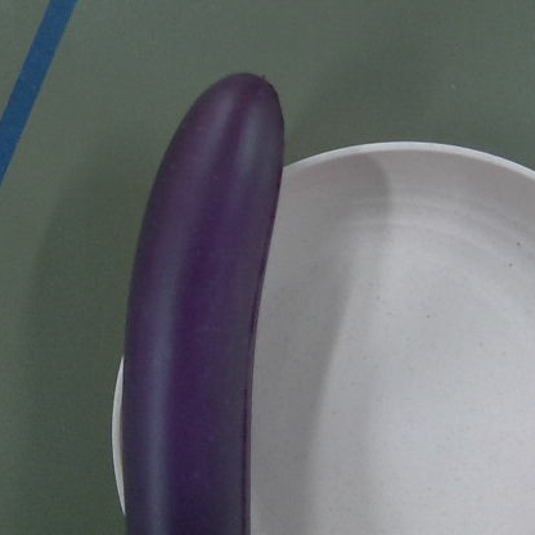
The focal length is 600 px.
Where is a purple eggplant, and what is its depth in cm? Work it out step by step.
Location: (199, 315)
Opposite edges: (129, 298), (257, 310)
Size in pixels = √((257 - 129)² + (310 - 298)²) = 129 px
Real size ≈ 3.8 cm
Depth = focal length × real size / size in pixels = 600 × 3.8 / 129 = 17.7 cm
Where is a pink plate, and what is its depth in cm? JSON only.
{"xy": [444, 356], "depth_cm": 22.4}
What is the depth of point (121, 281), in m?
0.237
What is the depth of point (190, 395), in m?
0.166
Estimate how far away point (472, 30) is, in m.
0.233
